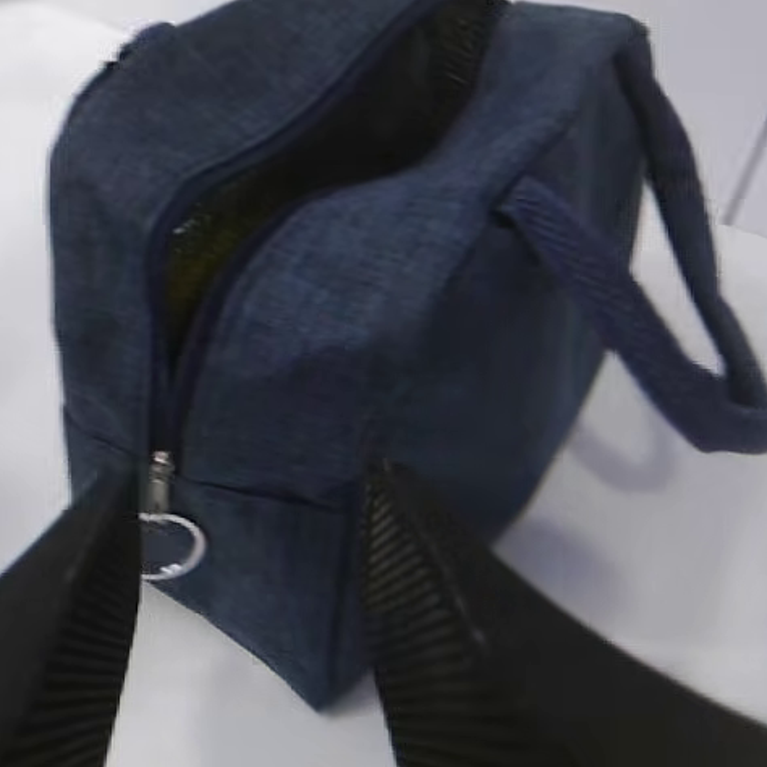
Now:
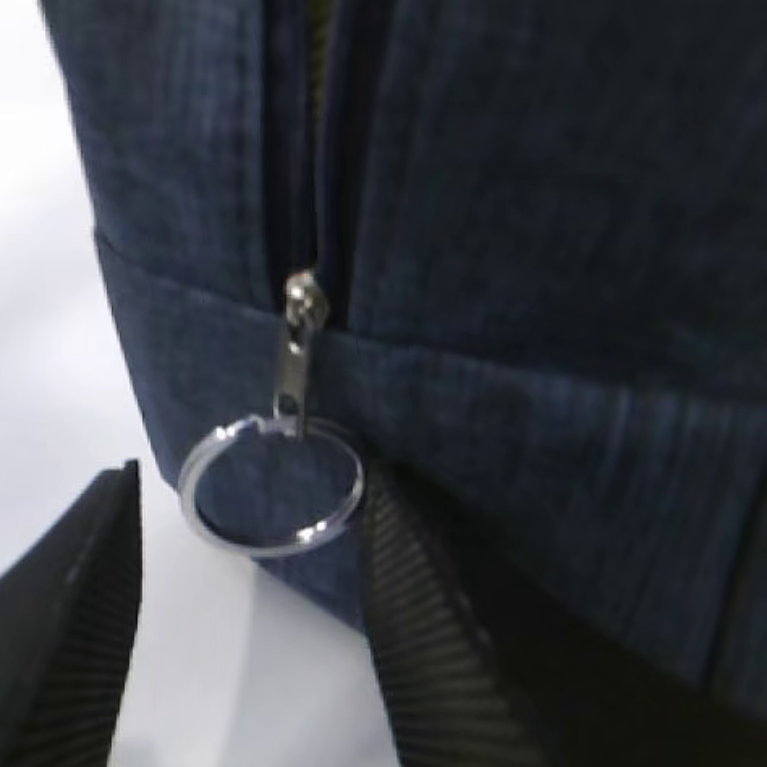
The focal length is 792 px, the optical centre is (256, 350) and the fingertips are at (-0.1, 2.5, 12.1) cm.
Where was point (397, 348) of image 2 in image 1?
[203, 486]
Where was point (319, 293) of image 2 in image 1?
[170, 460]
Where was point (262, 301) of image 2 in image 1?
[143, 458]
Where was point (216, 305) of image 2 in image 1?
[122, 456]
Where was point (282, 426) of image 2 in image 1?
[155, 517]
